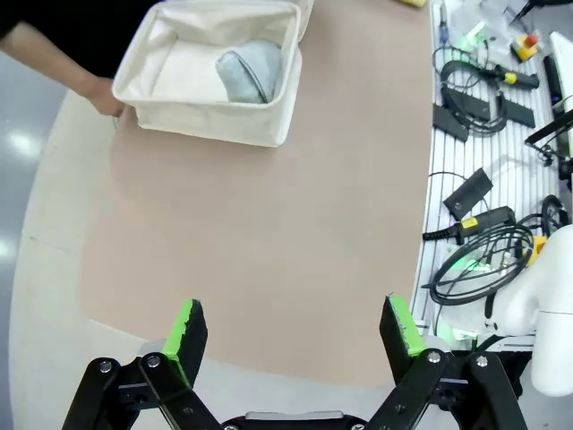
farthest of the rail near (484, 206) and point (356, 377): the rail near (484, 206)
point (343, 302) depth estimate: 524 mm
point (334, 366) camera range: 511 mm
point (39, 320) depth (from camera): 1358 mm
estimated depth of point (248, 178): 540 mm
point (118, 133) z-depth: 538 mm
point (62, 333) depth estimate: 1359 mm
